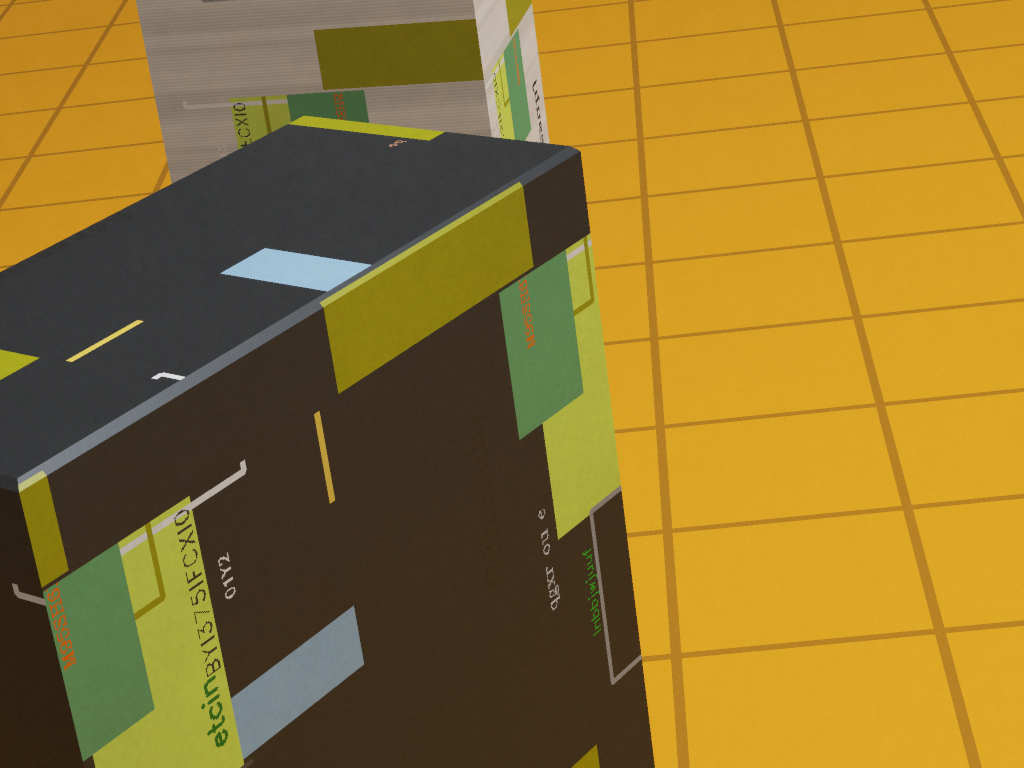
**Question:** does point [523, 712] sit closer to the lens than point [176, 693] does
(Y/N)
**Answer:** N.

**Question:** Does point [591, 418] appear closer to the camera than point [694, 348] in this picture? (Y/N)
**Answer:** Y.

**Question:** How far does point [262, 570] lie from the point of view of this shot? Reply in plain English.
**Answer:** Estimated at 229 millimetres.

**Question:** what depth is point [590, 590] at
Reply in plain English.
**Answer:** Roughly 277 millimetres.

**Question:** What's the distance from my viewpoint to point [427, 537]? Reply in plain English.
**Answer:** It's about 250 millimetres away.

